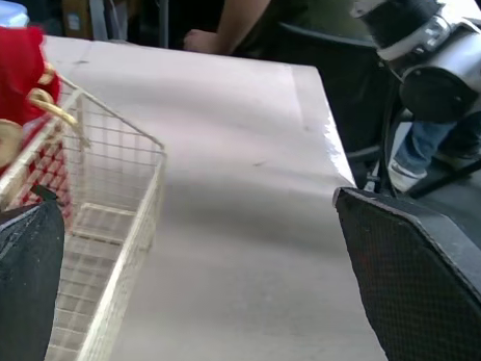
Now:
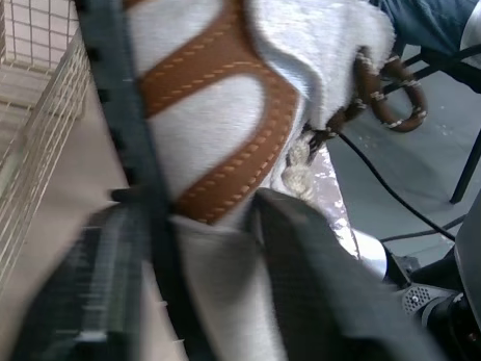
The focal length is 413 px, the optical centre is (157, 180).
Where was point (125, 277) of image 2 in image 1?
on the gripper
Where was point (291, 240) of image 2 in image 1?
on the gripper
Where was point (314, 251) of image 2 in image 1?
on the gripper
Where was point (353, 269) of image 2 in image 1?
on the gripper
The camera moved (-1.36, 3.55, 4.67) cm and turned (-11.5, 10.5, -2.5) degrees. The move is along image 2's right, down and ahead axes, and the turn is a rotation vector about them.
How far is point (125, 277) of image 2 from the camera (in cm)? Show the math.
Match in image 1: it moves with the camera, so can't triangulate
Estimated depth ≈ 6.8 cm
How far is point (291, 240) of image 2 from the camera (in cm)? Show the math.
Match in image 1: it moves with the camera, so can't triangulate
Estimated depth ≈ 7.8 cm
